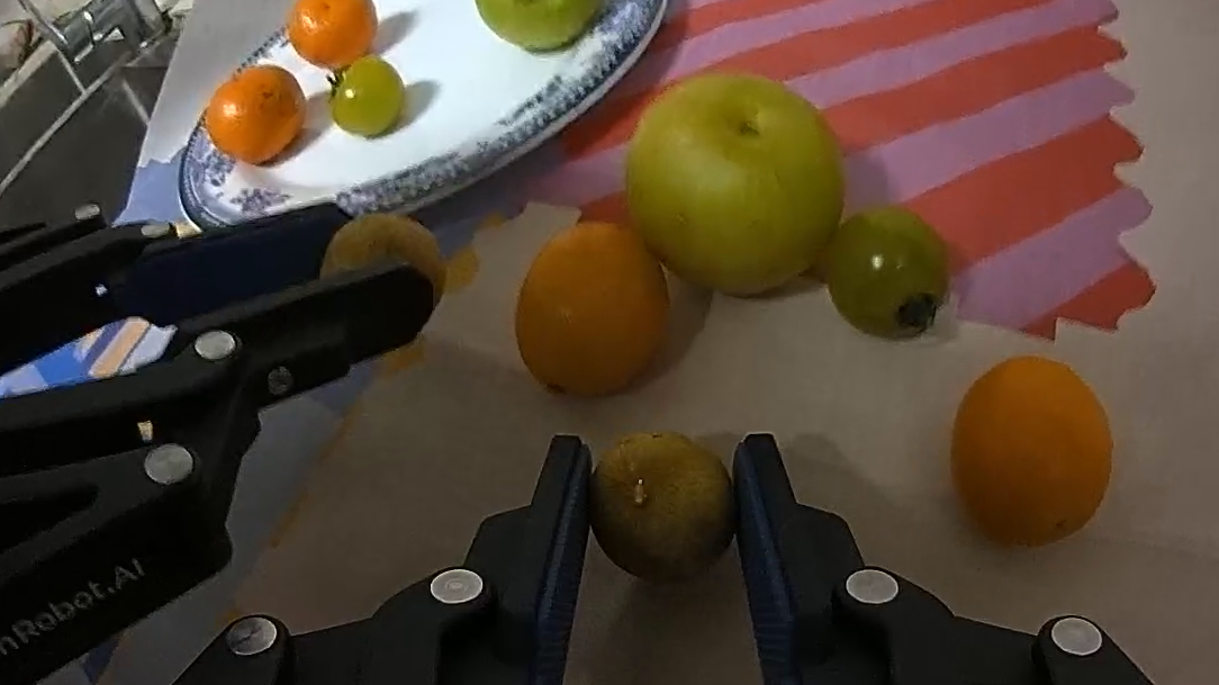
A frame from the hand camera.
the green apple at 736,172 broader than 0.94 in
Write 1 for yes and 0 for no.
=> 1
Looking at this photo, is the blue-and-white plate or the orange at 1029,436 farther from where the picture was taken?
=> The blue-and-white plate.
